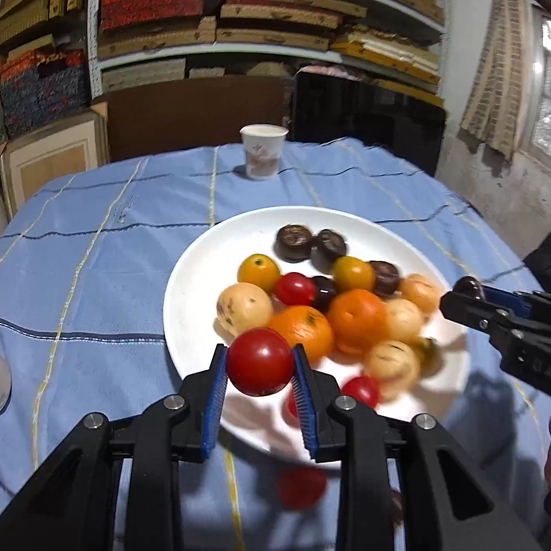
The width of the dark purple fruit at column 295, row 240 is 1.4 inches.
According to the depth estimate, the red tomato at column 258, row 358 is 4.1 inches from the camera.
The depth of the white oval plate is 9.2 inches.
